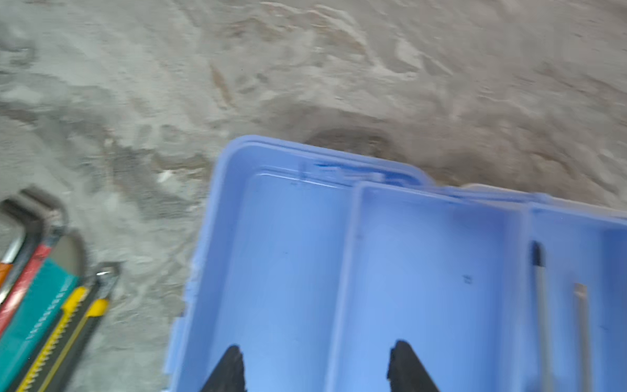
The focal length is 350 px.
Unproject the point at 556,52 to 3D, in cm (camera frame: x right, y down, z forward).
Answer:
(23.8, -13.3, 33.5)

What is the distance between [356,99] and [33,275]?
0.31 m

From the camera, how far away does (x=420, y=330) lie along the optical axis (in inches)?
8.87

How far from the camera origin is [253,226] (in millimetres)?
310

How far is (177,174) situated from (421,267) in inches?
8.69

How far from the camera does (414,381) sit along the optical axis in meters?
0.08

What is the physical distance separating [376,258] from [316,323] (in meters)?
0.10

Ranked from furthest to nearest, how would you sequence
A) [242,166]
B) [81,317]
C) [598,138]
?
[598,138] > [81,317] > [242,166]

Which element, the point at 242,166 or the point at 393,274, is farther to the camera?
the point at 242,166

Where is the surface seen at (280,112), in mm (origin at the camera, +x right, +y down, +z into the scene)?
(-32, -75, 326)

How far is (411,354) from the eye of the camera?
0.295 feet

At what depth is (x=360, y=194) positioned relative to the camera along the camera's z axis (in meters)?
0.22

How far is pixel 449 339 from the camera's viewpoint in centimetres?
22.4

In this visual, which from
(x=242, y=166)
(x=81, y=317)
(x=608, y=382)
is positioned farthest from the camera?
(x=81, y=317)

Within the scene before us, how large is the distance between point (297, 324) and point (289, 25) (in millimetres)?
260

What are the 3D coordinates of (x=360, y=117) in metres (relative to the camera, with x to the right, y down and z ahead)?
(0.043, -0.070, 0.325)

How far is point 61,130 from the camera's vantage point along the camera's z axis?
0.32 meters

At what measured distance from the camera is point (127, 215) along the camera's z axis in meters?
0.31

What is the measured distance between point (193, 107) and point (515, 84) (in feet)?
1.01

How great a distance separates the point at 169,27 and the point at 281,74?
121 mm

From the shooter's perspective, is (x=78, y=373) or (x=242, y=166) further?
(x=78, y=373)

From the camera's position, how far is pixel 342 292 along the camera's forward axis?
0.21 m

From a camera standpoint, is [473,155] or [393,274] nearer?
[393,274]
